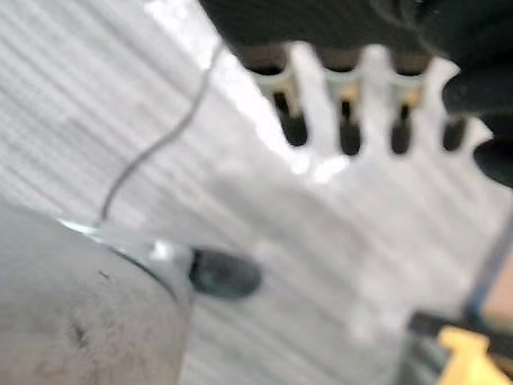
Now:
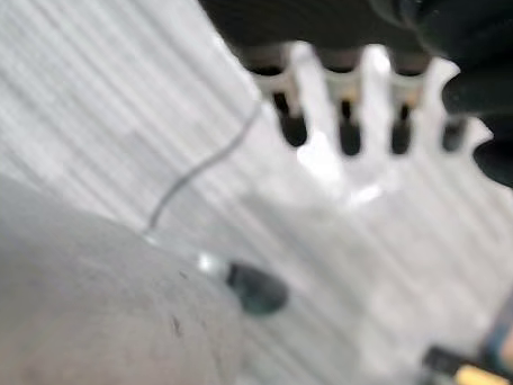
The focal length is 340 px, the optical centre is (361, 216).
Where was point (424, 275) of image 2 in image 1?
[401, 242]
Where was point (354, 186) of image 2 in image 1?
[320, 159]
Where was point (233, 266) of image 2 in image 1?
[196, 252]
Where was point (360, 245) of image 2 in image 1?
[332, 218]
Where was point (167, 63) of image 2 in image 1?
[98, 41]
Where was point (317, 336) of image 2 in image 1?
[297, 313]
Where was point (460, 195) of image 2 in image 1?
[432, 157]
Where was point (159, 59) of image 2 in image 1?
[88, 36]
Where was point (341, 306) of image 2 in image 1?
[318, 281]
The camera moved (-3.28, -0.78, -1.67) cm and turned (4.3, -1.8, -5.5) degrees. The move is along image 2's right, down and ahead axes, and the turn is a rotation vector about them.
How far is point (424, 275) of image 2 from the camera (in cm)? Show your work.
In image 1: (401, 242)
Lens distortion: small
Without the rotation = (401, 242) rotated by (-4.3, 1.8, 5.5) degrees = (408, 272)
Disparity in x = 408 - 424 = -16 px
Pixels from centre = 408 - 361 = 47 px
Depth = (focal length × move right - pixels from centre × move ahead) / disparity = (340 × (-3.28) - 47 × (-1.67)) / (-16) = (-1115.2 - (-78.49)) / (-16) = -1036.71 / (-16) = 64.8 cm
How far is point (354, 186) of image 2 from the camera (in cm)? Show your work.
In image 1: (320, 159)
Lens distortion: small
Without the rotation = (320, 159) rotated by (-4.3, 1.8, 5.5) degrees = (335, 182)
Disparity in x = 335 - 354 = -19 px
Pixels from centre = 335 - 361 = -26 px
Depth = (focal length × move right - pixels from centre × move ahead) / disparity = (340 × (-3.28) - (-26) × (-1.67)) / (-19) = (-1115.2 - 43.42) / (-19) = -1158.62 / (-19) = 61.0 cm
